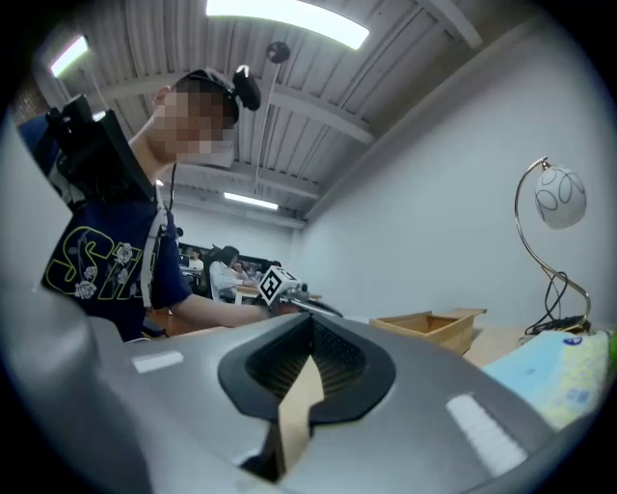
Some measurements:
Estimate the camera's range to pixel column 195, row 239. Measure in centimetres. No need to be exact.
Approx. 388 cm

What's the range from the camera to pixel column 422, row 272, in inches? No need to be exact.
Approx. 42 in

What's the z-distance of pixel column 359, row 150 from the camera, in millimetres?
Approx. 2108 mm

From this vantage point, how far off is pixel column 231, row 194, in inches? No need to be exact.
Approx. 124 in

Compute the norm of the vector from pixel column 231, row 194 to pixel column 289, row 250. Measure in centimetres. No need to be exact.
Approx. 258 cm

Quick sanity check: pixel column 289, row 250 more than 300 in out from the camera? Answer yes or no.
No

